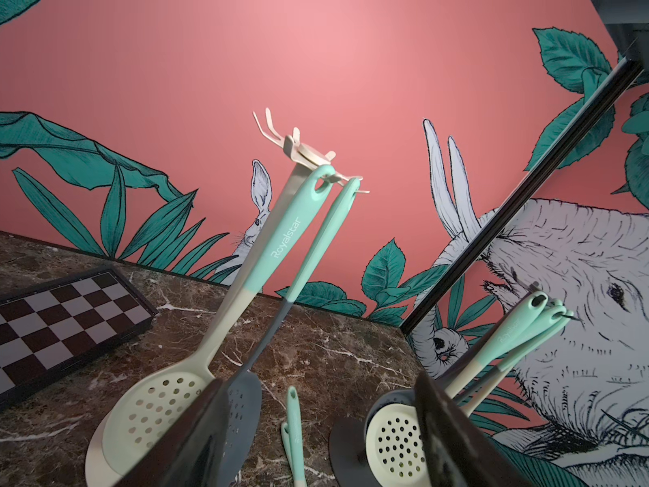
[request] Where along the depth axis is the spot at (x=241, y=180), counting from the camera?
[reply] The depth is 57.3 centimeters.
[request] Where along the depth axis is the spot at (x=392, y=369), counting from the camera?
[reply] The depth is 77.7 centimeters.
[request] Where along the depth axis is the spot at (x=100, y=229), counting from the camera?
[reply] The depth is 52.3 centimeters.
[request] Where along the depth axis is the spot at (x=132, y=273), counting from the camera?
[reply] The depth is 53.3 centimeters.
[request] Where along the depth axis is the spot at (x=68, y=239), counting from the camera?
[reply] The depth is 51.2 centimeters.
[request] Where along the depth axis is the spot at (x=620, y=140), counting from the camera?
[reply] The depth is 70.4 centimeters.
